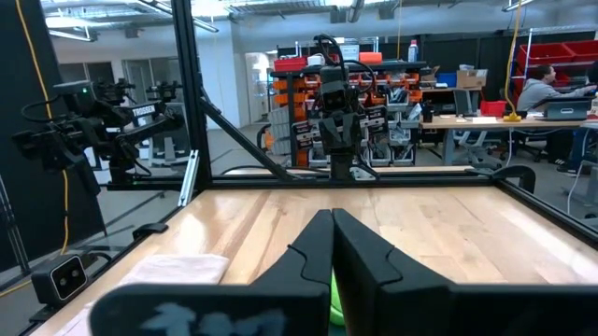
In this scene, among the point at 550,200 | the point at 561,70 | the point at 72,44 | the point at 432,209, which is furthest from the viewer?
the point at 72,44

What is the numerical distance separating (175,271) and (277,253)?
15.0 cm

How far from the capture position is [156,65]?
186.27 inches

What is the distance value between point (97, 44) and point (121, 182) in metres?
5.146

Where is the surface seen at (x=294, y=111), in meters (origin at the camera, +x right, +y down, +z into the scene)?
(-0.048, -0.493, 2.553)

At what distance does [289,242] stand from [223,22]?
510.3cm

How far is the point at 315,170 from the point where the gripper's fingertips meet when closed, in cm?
73.5

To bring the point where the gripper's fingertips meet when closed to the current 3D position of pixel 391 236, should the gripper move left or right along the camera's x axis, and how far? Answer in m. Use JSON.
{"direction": "right", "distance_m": 0.143}

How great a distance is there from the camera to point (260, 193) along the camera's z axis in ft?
2.437

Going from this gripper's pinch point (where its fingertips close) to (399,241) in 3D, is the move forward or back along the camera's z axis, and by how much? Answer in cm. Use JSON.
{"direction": "forward", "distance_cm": 38.2}

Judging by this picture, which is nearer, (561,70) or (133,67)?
(561,70)

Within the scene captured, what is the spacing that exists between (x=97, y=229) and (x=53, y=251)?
0.344 meters

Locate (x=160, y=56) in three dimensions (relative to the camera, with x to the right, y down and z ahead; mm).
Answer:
(-2195, -1777, 4697)

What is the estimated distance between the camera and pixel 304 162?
258.5 centimetres

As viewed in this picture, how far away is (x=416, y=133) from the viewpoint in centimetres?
224.1

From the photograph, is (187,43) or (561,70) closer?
(187,43)

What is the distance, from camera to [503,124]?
2.132m

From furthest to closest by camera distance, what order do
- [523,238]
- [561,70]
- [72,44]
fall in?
[72,44]
[561,70]
[523,238]

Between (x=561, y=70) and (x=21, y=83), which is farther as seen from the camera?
(x=561, y=70)

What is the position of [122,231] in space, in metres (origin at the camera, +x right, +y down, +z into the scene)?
(-1.532, 0.536, 2.588)

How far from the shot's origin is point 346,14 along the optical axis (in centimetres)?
464.8

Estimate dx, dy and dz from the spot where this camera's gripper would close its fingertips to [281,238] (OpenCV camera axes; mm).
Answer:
(-43, 100, 412)

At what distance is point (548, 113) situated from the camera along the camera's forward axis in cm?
214.3

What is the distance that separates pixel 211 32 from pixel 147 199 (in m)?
2.987

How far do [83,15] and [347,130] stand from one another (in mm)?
5813

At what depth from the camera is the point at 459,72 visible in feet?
11.157

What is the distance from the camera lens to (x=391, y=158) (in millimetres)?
2221
